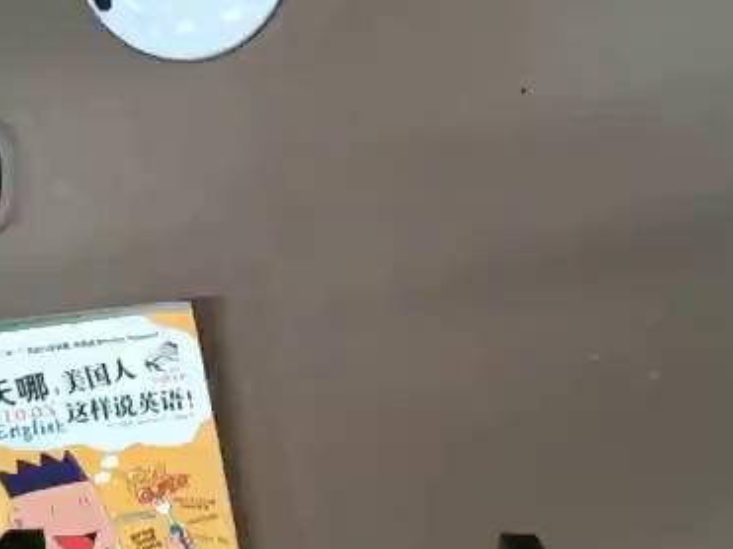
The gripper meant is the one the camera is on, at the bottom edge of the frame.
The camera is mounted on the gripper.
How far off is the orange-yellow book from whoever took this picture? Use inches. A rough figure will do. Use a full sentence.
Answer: The distance from the camera to the orange-yellow book is 21 inches.
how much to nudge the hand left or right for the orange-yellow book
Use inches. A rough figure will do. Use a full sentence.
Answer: The horizontal offset in the image from the tool tip to the orange-yellow book is 6 inches left.
